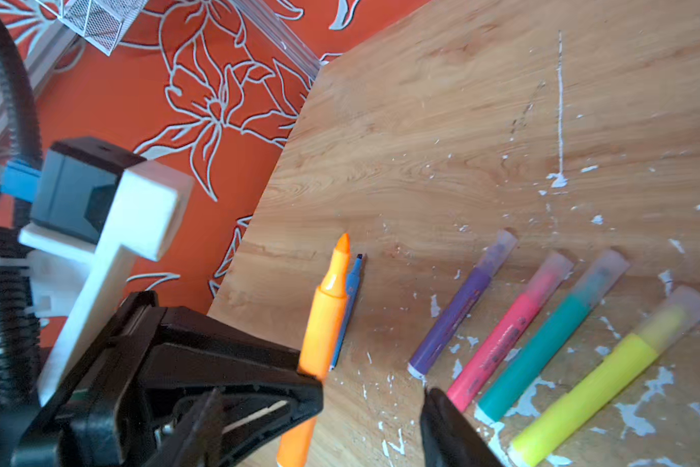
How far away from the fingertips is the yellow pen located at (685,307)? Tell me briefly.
About 8 inches.
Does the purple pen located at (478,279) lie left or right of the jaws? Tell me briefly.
From what I can see, right.
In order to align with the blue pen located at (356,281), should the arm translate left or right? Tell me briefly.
The blue pen located at (356,281)? right.
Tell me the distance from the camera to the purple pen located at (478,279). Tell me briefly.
Approximately 11 inches.
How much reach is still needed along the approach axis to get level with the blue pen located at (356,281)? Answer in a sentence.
The blue pen located at (356,281) is 10 inches ahead.
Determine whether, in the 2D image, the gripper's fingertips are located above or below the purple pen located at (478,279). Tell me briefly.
The gripper's fingertips appear below the purple pen located at (478,279) in the 2D image.
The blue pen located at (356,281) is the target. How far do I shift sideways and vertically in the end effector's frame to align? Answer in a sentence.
The alignment correction needed for the blue pen located at (356,281) in the gripper's own frame is 2 inches to the right and 6 inches down.
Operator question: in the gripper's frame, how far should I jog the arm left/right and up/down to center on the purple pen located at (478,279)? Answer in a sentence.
In the gripper's frame, pointing the fingers straight at the purple pen located at (478,279) calls for a shift of 5 inches to the right and 3 inches down.
